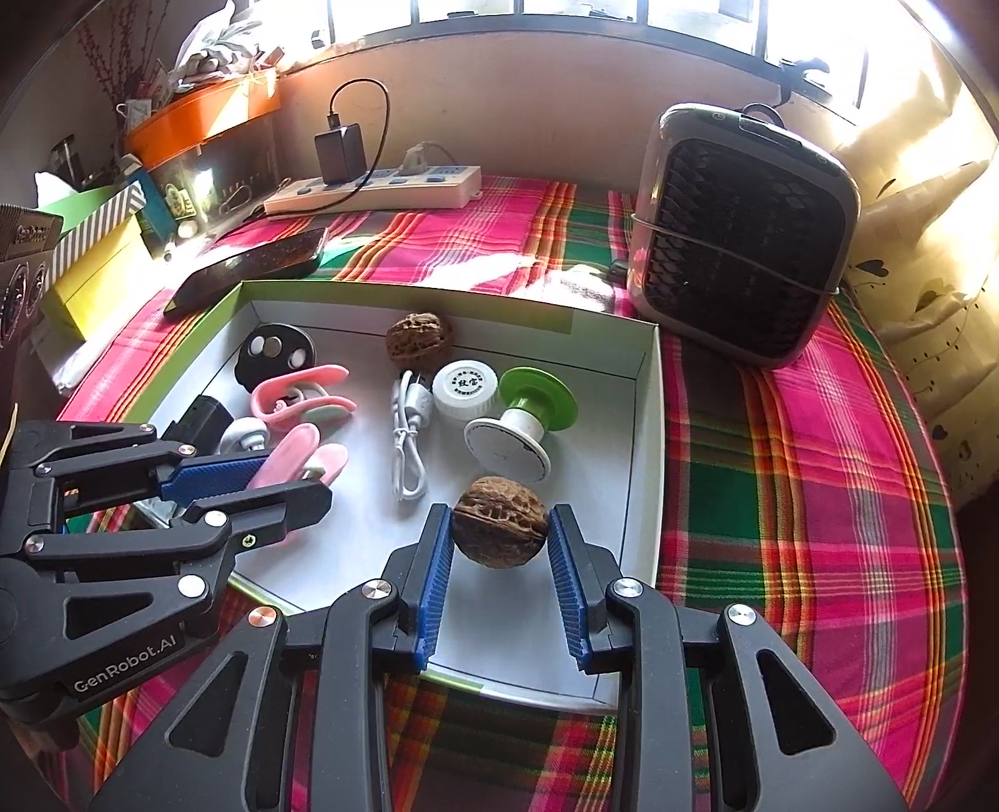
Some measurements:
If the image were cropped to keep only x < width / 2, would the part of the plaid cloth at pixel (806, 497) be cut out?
Yes.

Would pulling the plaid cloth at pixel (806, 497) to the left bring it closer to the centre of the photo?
Yes.

